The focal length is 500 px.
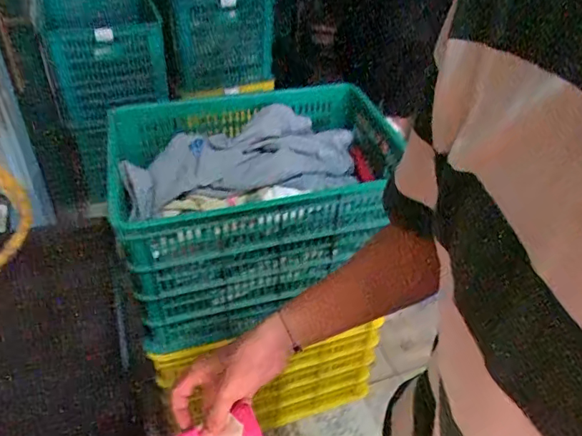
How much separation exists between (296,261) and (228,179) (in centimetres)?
22.7

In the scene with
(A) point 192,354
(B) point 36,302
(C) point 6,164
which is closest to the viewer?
(B) point 36,302

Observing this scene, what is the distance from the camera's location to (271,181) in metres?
1.060

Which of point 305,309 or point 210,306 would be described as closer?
point 305,309

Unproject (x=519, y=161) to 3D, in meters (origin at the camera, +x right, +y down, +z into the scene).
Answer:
(0.116, -0.028, 0.252)

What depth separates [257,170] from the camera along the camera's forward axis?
3.506 feet

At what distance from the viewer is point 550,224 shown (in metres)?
0.232

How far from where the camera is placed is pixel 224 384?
0.546 meters

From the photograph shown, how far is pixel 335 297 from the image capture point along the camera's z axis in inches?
21.41

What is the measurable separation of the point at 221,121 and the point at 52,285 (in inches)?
20.26

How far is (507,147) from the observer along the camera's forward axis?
0.259m

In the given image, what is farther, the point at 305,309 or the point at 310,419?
the point at 310,419

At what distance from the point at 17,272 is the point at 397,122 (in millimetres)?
840

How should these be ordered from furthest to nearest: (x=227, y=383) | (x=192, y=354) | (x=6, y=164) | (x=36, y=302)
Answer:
(x=192, y=354) > (x=6, y=164) > (x=36, y=302) > (x=227, y=383)

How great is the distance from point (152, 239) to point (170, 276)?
11.4cm

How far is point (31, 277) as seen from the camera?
83.8 cm

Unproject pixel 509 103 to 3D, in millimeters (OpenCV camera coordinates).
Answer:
(115, -60, 262)

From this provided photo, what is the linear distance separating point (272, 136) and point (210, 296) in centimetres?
40.6

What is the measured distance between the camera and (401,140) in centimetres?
115.4

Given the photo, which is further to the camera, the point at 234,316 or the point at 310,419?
the point at 310,419

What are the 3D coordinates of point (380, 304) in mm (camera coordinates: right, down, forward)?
(99, 95, 546)

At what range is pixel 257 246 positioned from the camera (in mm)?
1000

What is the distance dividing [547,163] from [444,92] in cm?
8.8
